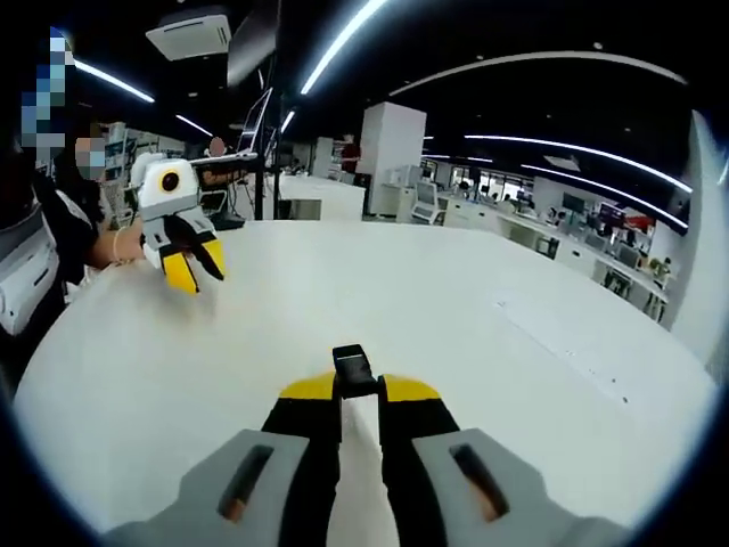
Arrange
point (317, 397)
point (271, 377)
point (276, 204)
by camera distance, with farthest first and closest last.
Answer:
point (276, 204)
point (271, 377)
point (317, 397)

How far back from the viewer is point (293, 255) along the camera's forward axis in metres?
0.375

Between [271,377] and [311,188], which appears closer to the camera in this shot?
[271,377]

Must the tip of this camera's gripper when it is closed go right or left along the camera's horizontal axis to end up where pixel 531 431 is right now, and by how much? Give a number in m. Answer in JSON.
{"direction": "right", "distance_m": 0.112}

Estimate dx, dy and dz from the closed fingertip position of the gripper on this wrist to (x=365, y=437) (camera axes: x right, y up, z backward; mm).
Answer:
(-11, -44, 9)

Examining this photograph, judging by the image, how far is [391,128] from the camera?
4.432m

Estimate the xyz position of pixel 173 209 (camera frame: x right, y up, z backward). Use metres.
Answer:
(-0.222, 0.073, -0.206)

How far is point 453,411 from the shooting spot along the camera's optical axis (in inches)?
5.47

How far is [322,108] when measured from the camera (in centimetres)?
473.6

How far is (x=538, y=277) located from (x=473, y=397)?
432mm

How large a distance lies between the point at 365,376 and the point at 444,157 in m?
6.076

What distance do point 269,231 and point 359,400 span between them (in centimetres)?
44.0

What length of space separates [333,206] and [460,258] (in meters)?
1.775

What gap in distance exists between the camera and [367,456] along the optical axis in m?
0.106

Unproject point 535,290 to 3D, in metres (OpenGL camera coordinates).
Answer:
(0.326, -0.035, -0.368)

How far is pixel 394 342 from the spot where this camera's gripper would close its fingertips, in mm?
83

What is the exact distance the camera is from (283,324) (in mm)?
212

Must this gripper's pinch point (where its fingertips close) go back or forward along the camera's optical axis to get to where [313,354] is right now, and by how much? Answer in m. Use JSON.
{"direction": "forward", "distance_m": 0.054}

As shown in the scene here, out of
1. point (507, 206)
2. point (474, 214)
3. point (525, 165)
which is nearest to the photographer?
point (474, 214)

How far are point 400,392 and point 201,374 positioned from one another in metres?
0.145

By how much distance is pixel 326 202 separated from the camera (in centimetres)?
206.0

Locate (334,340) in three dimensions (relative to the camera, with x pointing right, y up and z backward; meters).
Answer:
(-0.026, -0.061, -0.203)

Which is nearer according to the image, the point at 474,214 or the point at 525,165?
the point at 474,214

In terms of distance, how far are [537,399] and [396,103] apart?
5.633 m

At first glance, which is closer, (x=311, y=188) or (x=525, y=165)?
(x=311, y=188)

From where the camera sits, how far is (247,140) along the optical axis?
71.9 cm

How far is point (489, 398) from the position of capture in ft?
0.489
